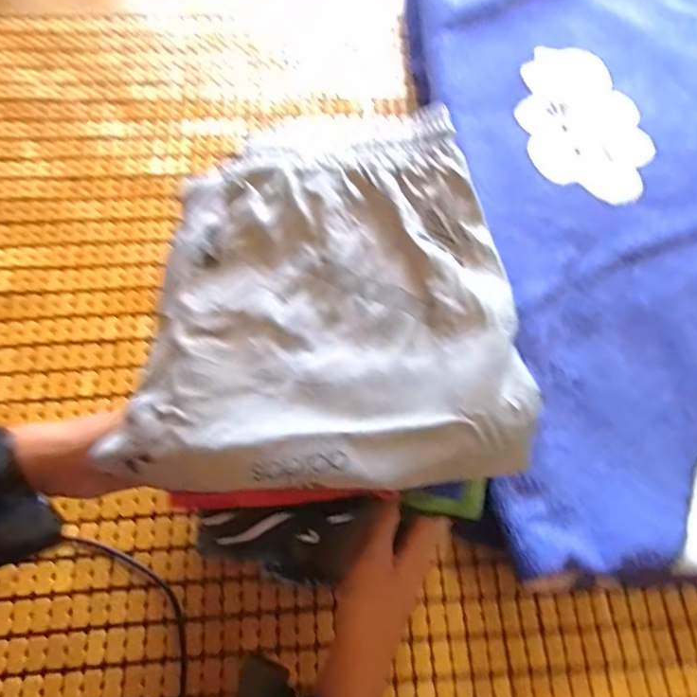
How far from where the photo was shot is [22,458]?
14.33 inches

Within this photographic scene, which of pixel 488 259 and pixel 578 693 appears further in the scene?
pixel 578 693

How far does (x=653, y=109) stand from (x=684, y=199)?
0.485ft

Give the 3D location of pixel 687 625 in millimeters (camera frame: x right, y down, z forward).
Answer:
(332, 271, 533)

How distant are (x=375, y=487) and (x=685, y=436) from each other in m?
0.419

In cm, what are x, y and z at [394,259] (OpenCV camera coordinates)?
(3.0, -5.7, 35.1)

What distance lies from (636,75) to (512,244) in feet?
1.178

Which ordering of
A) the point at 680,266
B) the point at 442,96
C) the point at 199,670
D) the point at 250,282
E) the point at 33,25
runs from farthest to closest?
the point at 33,25 → the point at 442,96 → the point at 680,266 → the point at 199,670 → the point at 250,282

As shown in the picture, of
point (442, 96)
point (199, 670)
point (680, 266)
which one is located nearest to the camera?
point (199, 670)

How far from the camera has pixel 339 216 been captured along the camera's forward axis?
14.41 inches

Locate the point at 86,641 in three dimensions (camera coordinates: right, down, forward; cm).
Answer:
(-24.9, 27.8, 51.2)

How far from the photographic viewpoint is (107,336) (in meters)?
0.632

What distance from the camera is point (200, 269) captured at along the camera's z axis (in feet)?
1.154

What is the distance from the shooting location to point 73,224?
0.681m

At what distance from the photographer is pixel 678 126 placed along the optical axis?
704mm

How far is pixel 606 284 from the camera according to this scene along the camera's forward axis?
2.000 ft

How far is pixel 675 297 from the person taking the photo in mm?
608

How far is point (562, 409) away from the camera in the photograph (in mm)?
556

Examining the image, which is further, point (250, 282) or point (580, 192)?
point (580, 192)

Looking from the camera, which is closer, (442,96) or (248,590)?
(248,590)

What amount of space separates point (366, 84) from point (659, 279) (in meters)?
0.492

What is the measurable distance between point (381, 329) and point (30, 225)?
1.828 ft

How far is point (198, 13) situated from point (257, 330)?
2.375 ft
